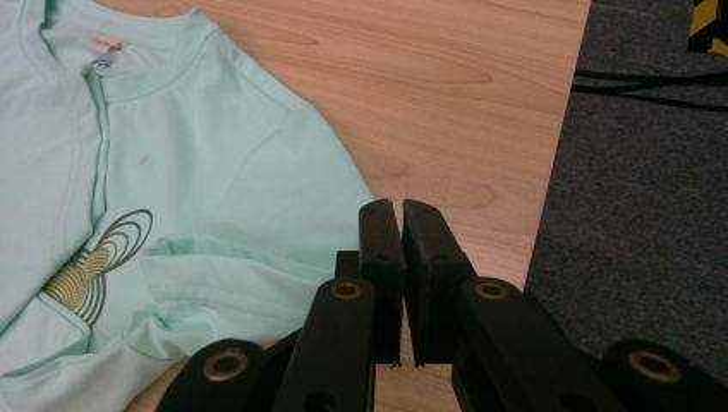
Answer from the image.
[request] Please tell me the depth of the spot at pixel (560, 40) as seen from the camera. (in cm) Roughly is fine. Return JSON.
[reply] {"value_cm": 20}
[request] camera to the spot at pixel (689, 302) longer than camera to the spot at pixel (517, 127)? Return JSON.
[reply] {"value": true}
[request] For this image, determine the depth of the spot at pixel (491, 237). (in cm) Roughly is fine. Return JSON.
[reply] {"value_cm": 17}
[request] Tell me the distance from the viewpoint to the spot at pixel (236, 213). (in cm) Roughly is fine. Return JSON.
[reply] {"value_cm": 18}
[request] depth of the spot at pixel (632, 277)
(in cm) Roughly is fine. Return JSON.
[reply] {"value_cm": 73}
